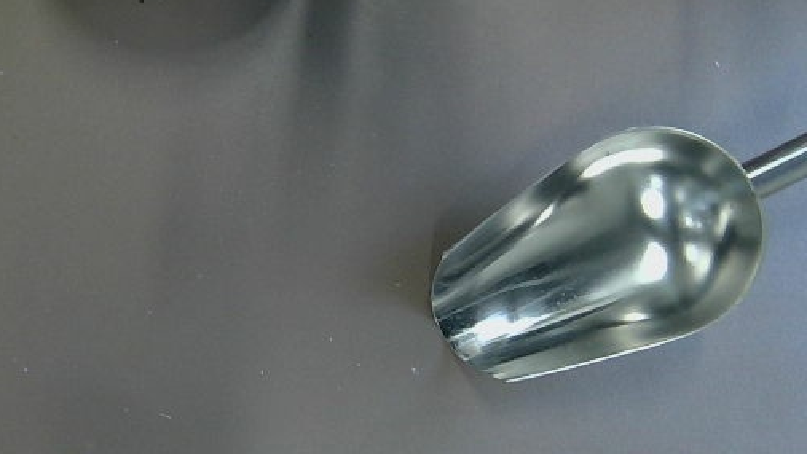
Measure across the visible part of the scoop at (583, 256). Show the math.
True size ≈ 15.2 cm
Edge pixels: (433, 307), (760, 198)
Apparent size = √((760 − 433)² + (307 − 198)²) = 345 px
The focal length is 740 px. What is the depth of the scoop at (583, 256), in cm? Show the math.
Distance = focal length × true size / apparent size = 740 × 15.2 / 345 = 32.6 cm
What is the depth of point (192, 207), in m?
0.370
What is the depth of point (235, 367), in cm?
36.3
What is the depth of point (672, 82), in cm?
38.1
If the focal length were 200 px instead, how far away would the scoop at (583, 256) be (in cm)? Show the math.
Distance = focal length × true size / apparent size = 200 × 15.2 / 345 = 8.8 cm
